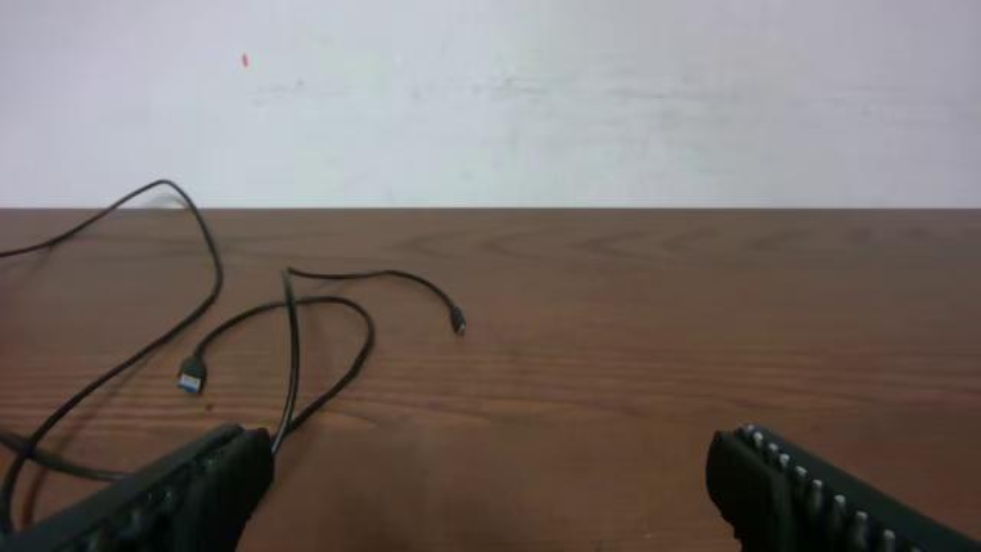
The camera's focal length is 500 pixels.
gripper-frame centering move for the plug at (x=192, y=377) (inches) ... left 8.0; down 5.4
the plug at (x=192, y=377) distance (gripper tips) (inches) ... 12.4
